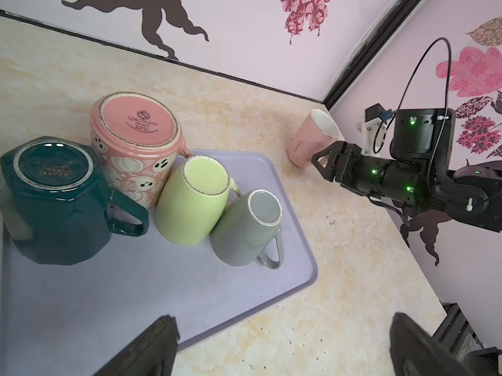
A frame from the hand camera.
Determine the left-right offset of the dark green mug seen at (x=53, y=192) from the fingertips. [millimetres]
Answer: left 175 mm
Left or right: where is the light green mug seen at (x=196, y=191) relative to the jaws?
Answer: left
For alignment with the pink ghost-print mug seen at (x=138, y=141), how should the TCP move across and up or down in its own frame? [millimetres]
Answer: left 142 mm, up 31 mm
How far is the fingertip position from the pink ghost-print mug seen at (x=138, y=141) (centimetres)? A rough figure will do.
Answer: 22 cm
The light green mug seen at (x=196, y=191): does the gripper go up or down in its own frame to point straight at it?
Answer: down
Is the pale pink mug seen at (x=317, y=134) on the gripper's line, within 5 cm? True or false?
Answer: false
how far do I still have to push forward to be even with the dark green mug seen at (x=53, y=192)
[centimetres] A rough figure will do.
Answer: 10 cm
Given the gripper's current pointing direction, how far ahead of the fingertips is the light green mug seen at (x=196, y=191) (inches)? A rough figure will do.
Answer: 7 in
